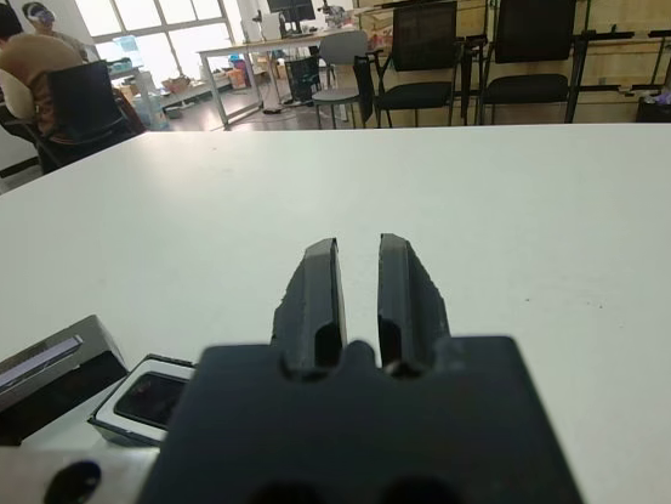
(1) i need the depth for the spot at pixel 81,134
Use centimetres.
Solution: 180.4
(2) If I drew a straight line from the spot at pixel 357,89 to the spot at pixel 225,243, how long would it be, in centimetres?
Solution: 251.0
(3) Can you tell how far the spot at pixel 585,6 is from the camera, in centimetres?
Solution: 203.7
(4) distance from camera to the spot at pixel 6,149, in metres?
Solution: 3.433
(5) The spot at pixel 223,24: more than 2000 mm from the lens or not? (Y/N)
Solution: Y.
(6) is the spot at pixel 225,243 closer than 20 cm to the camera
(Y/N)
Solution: N.
